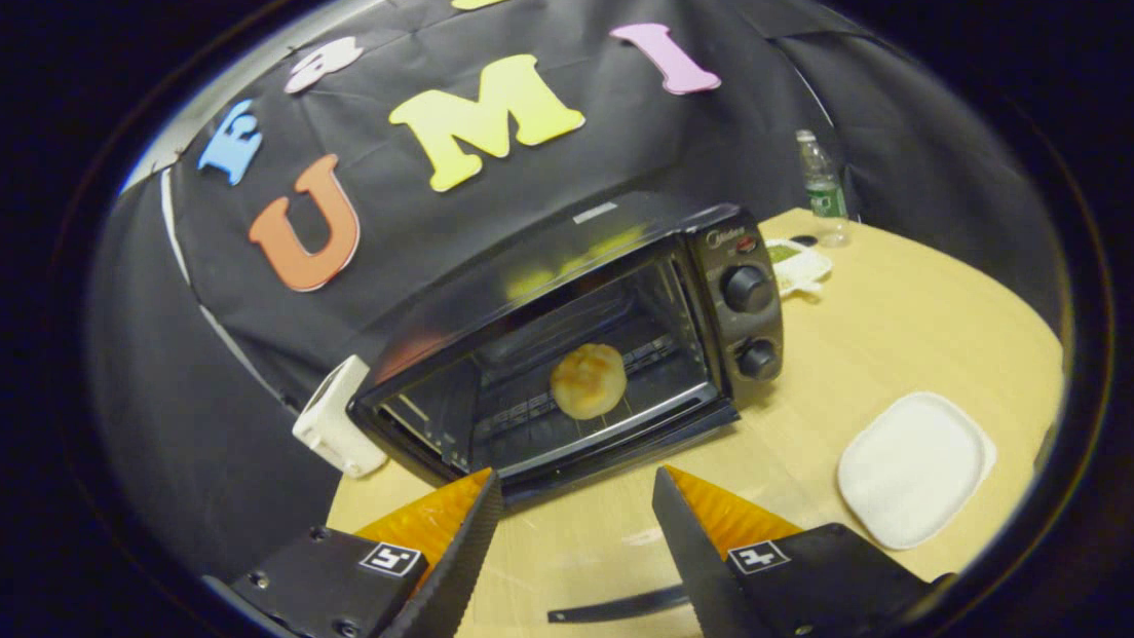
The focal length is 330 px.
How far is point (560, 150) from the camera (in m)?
0.554
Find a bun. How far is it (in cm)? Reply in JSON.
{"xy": [588, 379], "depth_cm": 32.9}
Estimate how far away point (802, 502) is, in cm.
18.8
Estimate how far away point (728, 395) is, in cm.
28.6
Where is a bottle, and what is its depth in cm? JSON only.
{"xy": [821, 177], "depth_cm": 32.2}
